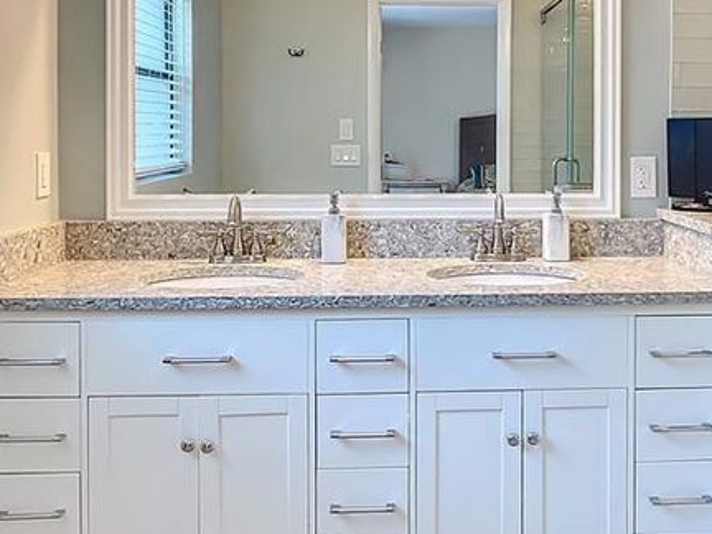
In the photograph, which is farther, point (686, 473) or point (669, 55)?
point (669, 55)

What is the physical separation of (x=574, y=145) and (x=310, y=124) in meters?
0.80

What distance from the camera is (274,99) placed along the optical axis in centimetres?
235

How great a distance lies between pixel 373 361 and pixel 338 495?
0.31 m

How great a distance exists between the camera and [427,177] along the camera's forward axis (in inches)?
92.9

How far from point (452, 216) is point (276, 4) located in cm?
82

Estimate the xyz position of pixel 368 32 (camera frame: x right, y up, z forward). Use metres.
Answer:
(0.04, 0.70, 2.29)

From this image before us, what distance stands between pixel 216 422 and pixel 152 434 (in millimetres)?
146

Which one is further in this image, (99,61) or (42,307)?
(99,61)

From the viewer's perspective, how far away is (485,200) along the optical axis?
7.77ft

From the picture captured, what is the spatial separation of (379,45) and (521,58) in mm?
428

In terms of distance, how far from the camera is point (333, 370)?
1.90 meters

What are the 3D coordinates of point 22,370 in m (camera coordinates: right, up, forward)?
(-0.74, -0.22, 1.93)

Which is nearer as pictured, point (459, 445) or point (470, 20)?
point (459, 445)

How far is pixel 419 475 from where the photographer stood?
1926 mm

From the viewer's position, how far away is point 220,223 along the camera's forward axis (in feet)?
7.83

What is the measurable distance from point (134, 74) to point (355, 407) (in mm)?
1182

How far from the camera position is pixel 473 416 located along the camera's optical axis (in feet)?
6.25

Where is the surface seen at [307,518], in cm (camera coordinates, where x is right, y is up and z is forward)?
(-10, -56, 194)

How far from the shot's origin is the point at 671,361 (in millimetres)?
1862

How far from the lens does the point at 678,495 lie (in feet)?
6.25
